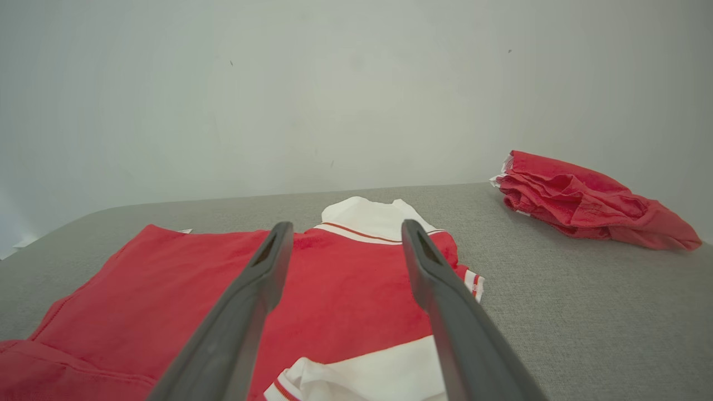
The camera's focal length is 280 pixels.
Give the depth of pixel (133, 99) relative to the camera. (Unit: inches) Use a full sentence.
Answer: The estimated depth of pixel (133, 99) from the camera is 25.6 in.
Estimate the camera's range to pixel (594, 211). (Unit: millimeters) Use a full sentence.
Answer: Relative to the camera, pixel (594, 211) sits at a depth of 265 mm.
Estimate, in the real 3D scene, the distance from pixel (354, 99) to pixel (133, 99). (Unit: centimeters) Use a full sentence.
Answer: The segment joining pixel (354, 99) and pixel (133, 99) has a length of 54.5 cm.
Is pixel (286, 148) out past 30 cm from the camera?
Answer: yes
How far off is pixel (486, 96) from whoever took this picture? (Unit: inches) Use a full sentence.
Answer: Looking through the camera, pixel (486, 96) is about 22.3 in away.
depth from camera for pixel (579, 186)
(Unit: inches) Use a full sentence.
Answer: From where the picture was taken, pixel (579, 186) is about 11.0 in away.
